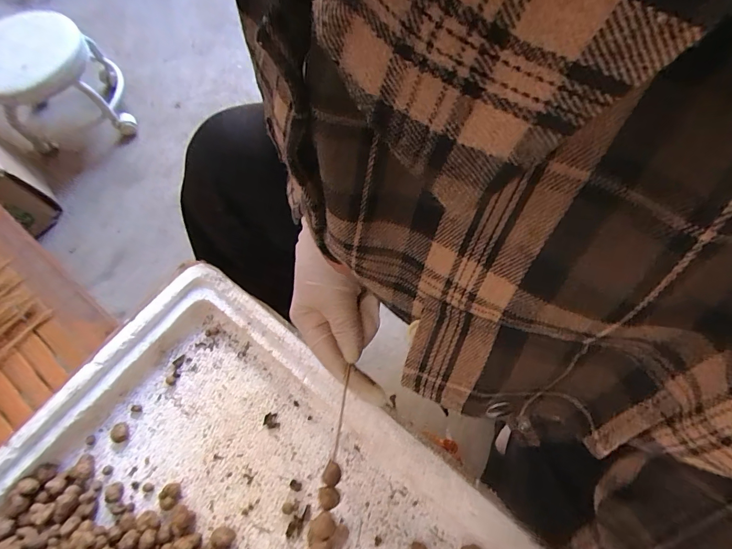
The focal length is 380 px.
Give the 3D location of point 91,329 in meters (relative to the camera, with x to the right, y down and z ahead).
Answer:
(-0.359, 0.073, 0.495)

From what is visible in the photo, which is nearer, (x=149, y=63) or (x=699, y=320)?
(x=699, y=320)

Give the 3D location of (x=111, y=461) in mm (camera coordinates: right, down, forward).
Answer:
(-236, 175, 345)

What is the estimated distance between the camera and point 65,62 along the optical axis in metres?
0.917

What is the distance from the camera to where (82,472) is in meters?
0.333

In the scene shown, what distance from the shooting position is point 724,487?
179mm

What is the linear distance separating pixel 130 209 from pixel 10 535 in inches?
30.77

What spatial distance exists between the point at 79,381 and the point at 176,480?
0.128 m

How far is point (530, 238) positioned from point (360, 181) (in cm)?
6.5

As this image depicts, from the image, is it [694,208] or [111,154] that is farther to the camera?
[111,154]

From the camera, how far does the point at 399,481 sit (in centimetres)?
32.6

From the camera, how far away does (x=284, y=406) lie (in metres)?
0.358

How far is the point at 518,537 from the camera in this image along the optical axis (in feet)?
0.907

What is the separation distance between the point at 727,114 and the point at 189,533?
0.414 meters

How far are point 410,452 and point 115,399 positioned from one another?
0.932 ft

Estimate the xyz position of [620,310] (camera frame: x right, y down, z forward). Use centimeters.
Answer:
(8.0, 1.2, 12.1)

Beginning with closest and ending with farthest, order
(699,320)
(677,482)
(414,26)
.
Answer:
1. (414,26)
2. (699,320)
3. (677,482)

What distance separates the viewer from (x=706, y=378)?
0.413ft

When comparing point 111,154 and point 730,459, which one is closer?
point 730,459

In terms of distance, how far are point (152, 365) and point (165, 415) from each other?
2.00 inches

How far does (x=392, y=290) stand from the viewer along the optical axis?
18.5 centimetres

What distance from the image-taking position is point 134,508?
1.072ft

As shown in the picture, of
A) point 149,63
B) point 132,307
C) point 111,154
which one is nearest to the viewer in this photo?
point 132,307
